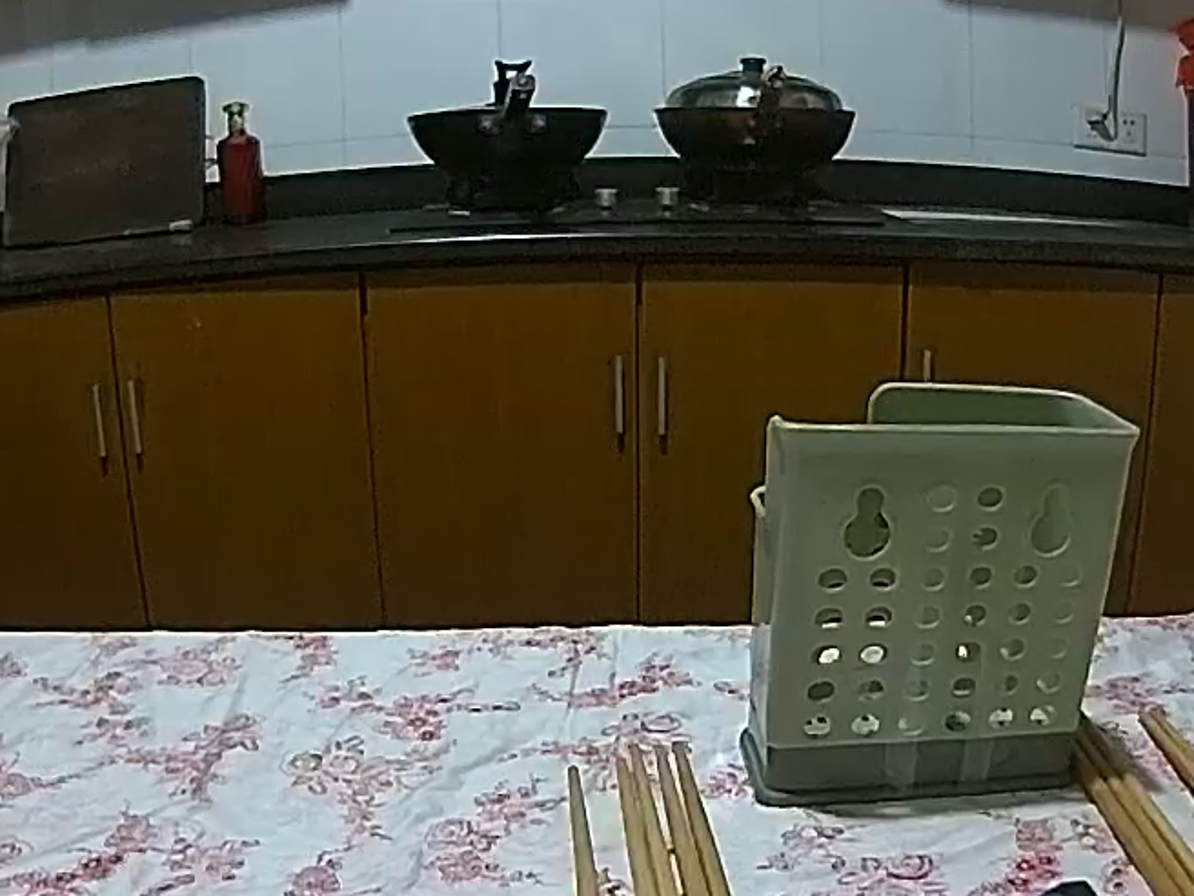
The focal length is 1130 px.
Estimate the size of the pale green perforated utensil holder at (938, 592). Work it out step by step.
Actual size ≈ 15.7 cm
Edges: (927, 796), (952, 385)
Size in pixels = √((952 - 927)² + (796 - 385)²) = 412 px
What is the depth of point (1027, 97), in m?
1.898
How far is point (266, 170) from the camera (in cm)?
197.5
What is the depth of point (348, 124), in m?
1.949
